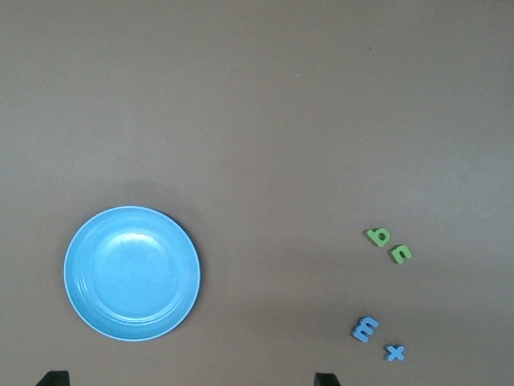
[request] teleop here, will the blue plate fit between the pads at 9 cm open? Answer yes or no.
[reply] no
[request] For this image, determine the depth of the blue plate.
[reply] roughly 61.8 cm
